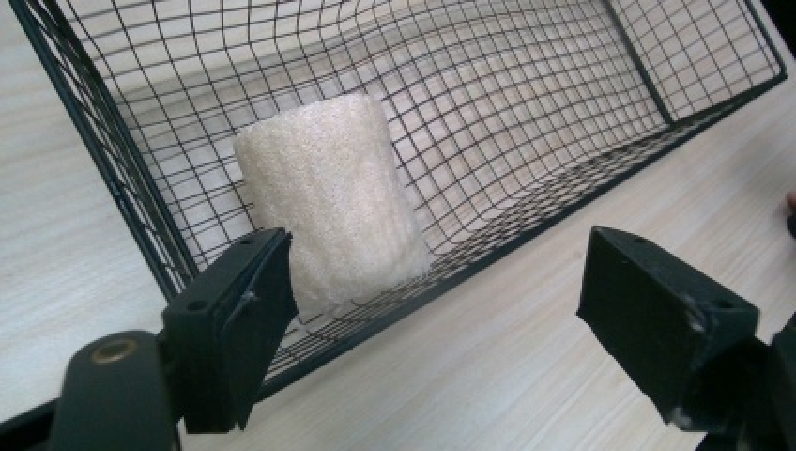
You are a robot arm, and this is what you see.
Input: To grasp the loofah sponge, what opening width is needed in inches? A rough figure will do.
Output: 2 inches
